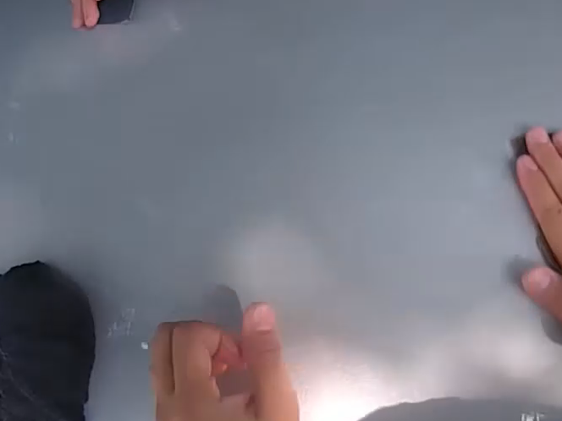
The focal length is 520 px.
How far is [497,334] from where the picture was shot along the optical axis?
0.315m

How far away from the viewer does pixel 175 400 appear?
28.5cm

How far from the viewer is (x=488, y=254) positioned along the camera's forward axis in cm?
32.6

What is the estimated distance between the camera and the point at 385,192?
0.359 m

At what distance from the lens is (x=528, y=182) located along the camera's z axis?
32.8 centimetres

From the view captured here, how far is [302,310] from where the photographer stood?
360 mm

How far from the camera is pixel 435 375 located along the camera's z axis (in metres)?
0.319
